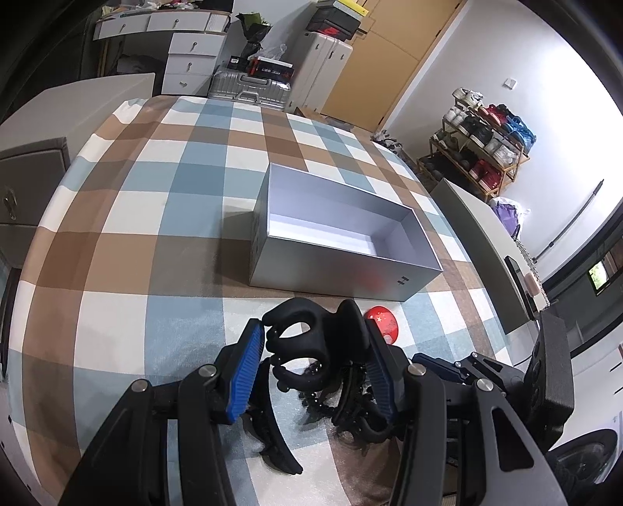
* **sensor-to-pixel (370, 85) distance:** 1.750 metres
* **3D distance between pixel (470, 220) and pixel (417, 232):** 0.335 metres
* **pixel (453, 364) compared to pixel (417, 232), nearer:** pixel (453, 364)
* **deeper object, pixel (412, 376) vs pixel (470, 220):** pixel (470, 220)
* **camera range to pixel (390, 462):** 0.146 metres
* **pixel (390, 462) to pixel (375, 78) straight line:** 2.542 metres
